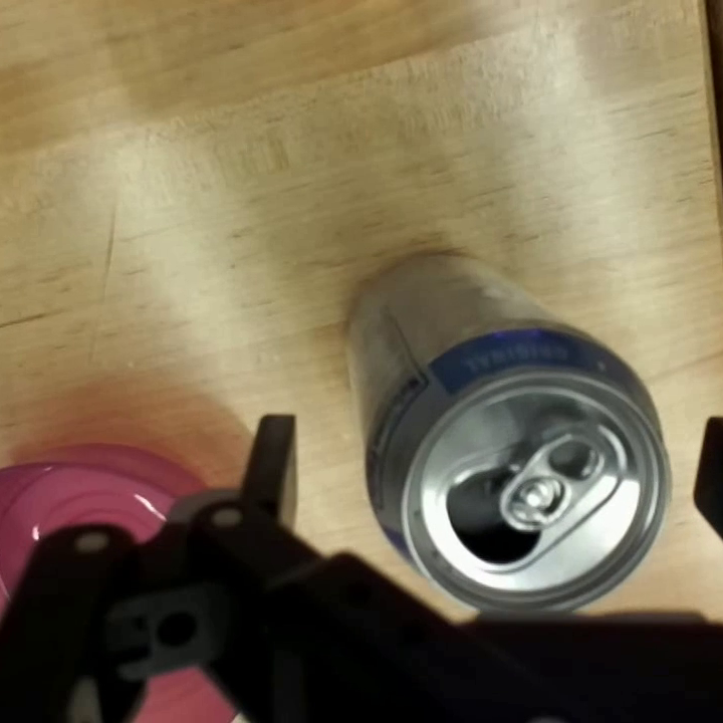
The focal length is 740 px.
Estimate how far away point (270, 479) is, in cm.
12.5
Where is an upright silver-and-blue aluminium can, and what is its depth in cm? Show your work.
Position in the image: (515, 442)
Edge pixels: (363, 453), (655, 408)
Apparent size = √((655 − 363)² + (453 − 408)²) = 295 px
Real size ≈ 6.2 cm
Distance from the camera = focal length × real size / apparent size = 740 × 6.2 / 295 = 15.6 cm
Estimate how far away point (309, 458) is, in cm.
26.7
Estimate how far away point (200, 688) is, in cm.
27.3
